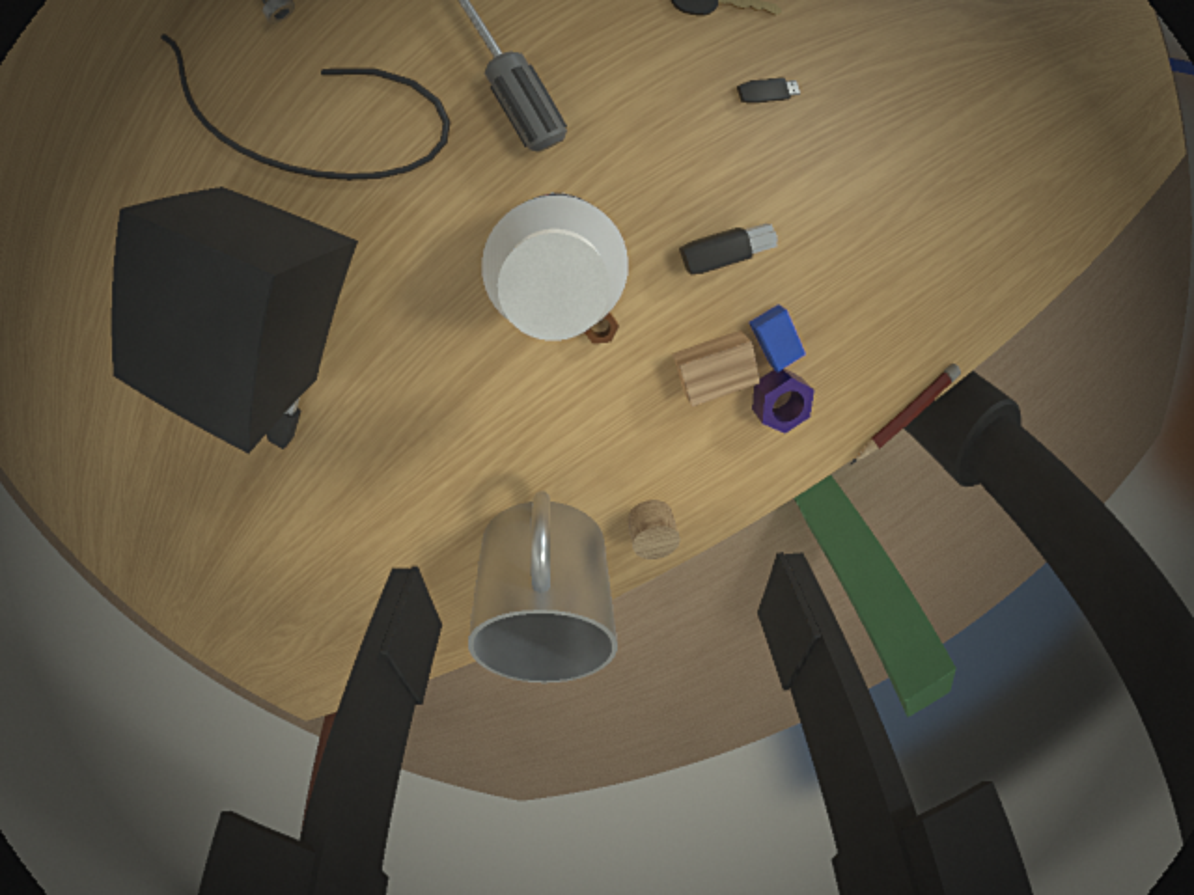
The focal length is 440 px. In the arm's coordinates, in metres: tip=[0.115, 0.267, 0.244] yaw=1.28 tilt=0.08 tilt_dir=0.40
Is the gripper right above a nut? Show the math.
Nut: pixel (607, 332)
Going straight down, the gripper lands at: (573, 338)
Error right in the image ~ 0.017 m
Error up in the image ~ 0.004 m
Image right, in the arm's axes = (cos(yaw), sin(yaw)) = (cos(1.28), sin(1.28)) = (0.287, 0.958)
Image up, in the arm's axes = (-sin(yaw), cos(yaw)) = (-0.958, 0.287)
Move = error right * image right + error up * image up = 0.017 * (0.287, 0.958) + 0.004 * (-0.958, 0.287) = (0.001, 0.017) m
Target = tip + move = (0.115, 0.267) + (0.001, 0.017) = (0.116, 0.284) m
Length of the move = sqrt(0.001**2 + 0.017**2) = 0.017 m
Lined up (within 0.02 m)? 0.017 < 0.02, so yes
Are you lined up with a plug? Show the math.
Plug: pixel (726, 248)
Going straight down, the gripper lands at: (573, 338)
Error right in the image ~ 0.073 m
Error up in the image ~ 0.048 m
Image right, in the arm's axes = (cos(yaw), sin(yaw)) = (cos(1.28), sin(1.28)) = (0.287, 0.958)
Image up, in the arm's axes = (-sin(yaw), cos(yaw)) = (-0.958, 0.287)
Move = error right * image right + error up * image up = 0.073 * (0.287, 0.958) + 0.048 * (-0.958, 0.287) = (-0.025, 0.084) m
Target = tip + move = (0.115, 0.267) + (-0.025, 0.084) = (0.090, 0.351) m
Length of the move = sqrt((-0.025)**2 + 0.084**2) = 0.088 m
Lined up (within 0.02 m)? 0.088 >= 0.02, so no
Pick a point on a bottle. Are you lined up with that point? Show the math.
Bottle: pixel (555, 265)
Going straight down, the gripper lands at: (573, 338)
Error right in the image ~ -0.005 m
Error up in the image ~ 0.056 m
Image right, in the arm's axes = (cos(yaw), sin(yaw)) = (cos(1.28), sin(1.28)) = (0.287, 0.958)
Image up, in the arm's axes = (-sin(yaw), cos(yaw)) = (-0.958, 0.287)
Move = error right * image right + error up * image up = -0.005 * (0.287, 0.958) + 0.056 * (-0.958, 0.287) = (-0.055, 0.011) m
Target = tip + move = (0.115, 0.267) + (-0.055, 0.011) = (0.060, 0.278) m
Length of the move = sqrt((-0.055)**2 + 0.011**2) = 0.056 m
Lined up (within 0.02 m)? 0.056 >= 0.02, so no
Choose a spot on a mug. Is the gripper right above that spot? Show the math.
Mug: pixel (566, 593)
Going straight down, the gripper lands at: (573, 338)
Error right in the image ~ -0.014 m
Error up in the image ~ -0.111 m
Image right, in the arm's axes = (cos(yaw), sin(yaw)) = (cos(1.28), sin(1.28)) = (0.287, 0.958)
Image up, in the arm's axes = (-sin(yaw), cos(yaw)) = (-0.958, 0.287)
Move = error right * image right + error up * image up = -0.014 * (0.287, 0.958) + (-0.111) * (-0.958, 0.287) = (0.102, -0.045) m
Target = tip + move = (0.115, 0.267) + (0.102, -0.045) = (0.217, 0.222) m
Length of the move = sqrt(0.102**2 + (-0.045)**2) = 0.111 m
Lined up (within 0.02 m)? 0.111 >= 0.02, so no
